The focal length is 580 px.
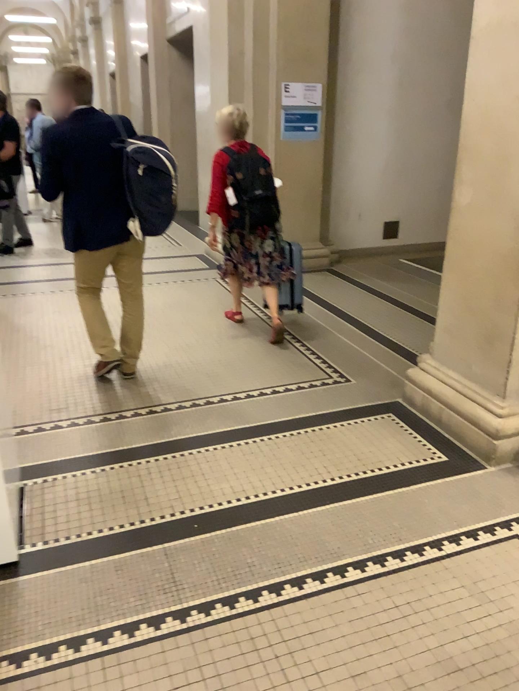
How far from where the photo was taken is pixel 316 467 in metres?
2.63

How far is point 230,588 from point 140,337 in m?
1.90

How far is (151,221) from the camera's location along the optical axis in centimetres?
308

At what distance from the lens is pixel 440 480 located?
254cm

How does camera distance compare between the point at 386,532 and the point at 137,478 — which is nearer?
the point at 386,532

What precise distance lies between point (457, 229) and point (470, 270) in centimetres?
22

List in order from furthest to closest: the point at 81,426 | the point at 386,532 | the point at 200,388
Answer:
the point at 200,388
the point at 81,426
the point at 386,532

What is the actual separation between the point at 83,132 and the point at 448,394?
2285mm

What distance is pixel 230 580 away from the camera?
197 cm

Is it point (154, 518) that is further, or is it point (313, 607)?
point (154, 518)

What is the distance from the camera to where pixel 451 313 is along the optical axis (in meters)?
2.87

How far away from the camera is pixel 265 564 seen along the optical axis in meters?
2.05

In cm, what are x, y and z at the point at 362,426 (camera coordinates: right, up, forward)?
(53, -43, 299)

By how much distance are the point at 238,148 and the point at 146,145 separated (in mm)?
1054

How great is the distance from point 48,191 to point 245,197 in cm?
130

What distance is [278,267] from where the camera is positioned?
4.08 m

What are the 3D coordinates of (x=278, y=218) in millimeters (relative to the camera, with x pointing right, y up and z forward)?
(138, 966, 4457)

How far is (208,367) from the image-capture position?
3664 mm

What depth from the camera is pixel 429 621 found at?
5.94 feet

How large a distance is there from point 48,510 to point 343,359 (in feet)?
7.01

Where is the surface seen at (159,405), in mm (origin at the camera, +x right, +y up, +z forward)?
(-558, -340, 3186)

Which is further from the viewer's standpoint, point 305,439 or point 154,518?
point 305,439

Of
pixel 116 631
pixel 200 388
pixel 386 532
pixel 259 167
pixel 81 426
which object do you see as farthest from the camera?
pixel 259 167
